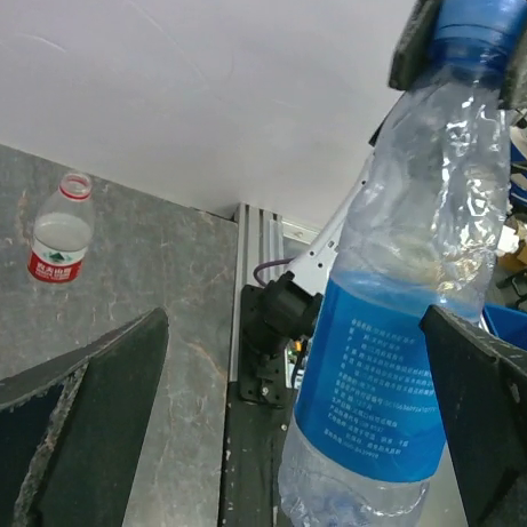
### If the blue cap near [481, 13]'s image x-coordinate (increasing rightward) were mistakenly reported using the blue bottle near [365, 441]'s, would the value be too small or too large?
Too small

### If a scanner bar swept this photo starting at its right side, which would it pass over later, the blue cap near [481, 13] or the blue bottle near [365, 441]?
The blue bottle

